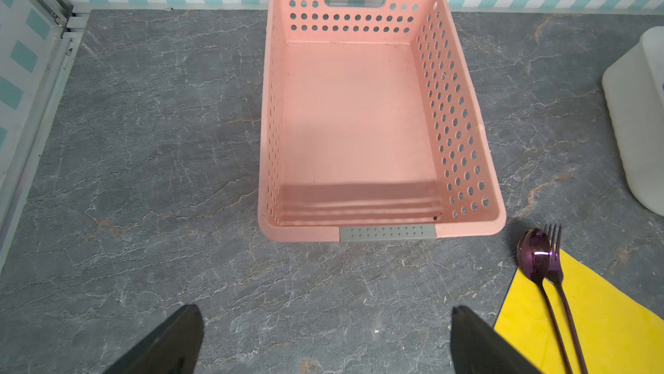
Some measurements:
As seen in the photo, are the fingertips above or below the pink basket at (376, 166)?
below

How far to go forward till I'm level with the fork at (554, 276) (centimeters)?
14.0 cm

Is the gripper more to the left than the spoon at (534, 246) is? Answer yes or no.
yes

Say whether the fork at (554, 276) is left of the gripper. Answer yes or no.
no

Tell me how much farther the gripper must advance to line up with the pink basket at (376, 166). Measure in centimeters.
22.3 cm

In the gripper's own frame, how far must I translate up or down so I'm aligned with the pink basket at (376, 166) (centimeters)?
down: 4.2 cm

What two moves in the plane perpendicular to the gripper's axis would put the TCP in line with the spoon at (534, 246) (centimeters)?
right: 22.8 cm, down: 9.7 cm

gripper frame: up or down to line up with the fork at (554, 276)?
down

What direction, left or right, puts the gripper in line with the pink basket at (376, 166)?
right

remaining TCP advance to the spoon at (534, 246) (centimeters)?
14.8 cm

